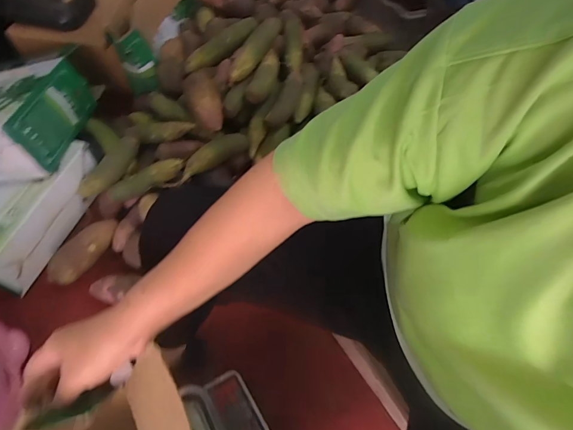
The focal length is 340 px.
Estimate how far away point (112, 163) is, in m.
0.774
